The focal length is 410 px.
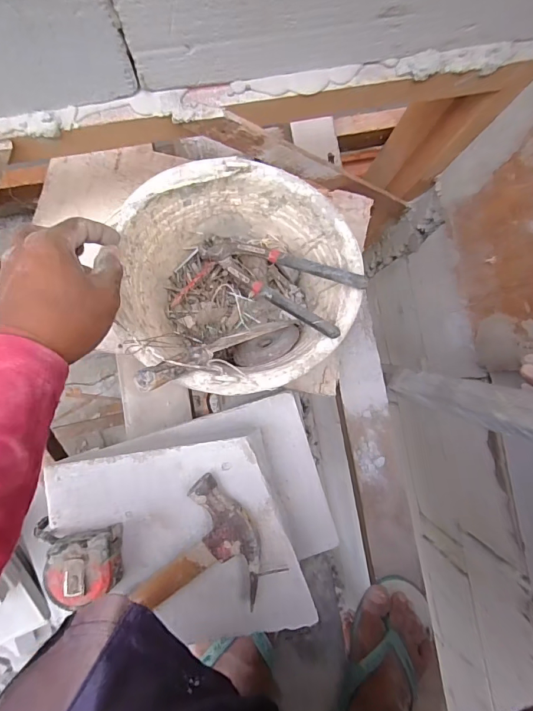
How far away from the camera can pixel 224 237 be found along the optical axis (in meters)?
0.53

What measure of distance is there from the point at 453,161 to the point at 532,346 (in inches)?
11.19

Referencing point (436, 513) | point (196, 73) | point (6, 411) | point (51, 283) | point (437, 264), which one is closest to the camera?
point (6, 411)

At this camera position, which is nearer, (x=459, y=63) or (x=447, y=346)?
(x=459, y=63)

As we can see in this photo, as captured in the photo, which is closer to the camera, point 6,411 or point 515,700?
point 6,411

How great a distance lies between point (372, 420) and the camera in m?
0.60

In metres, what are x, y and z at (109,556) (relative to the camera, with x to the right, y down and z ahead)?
(-0.150, 0.192, 0.391)

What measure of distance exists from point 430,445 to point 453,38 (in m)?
0.72

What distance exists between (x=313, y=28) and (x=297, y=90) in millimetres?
51

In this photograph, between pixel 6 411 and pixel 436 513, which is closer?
pixel 6 411

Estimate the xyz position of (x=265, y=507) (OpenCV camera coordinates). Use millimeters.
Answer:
(-2, 157, 423)

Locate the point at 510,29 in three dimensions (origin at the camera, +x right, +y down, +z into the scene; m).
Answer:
(0.224, -0.298, 0.375)

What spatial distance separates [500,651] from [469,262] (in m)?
0.71

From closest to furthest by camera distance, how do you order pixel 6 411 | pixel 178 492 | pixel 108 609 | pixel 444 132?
1. pixel 108 609
2. pixel 6 411
3. pixel 178 492
4. pixel 444 132

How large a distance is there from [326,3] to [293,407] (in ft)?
1.28

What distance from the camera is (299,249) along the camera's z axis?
493 millimetres

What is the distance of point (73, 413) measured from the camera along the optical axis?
7.849 ft

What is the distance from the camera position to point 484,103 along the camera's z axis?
47.5cm

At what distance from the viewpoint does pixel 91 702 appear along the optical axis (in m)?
0.19

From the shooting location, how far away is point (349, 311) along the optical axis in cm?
41.2

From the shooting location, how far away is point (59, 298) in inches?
10.71

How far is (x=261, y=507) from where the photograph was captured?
1.391ft

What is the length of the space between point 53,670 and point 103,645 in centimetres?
2.9
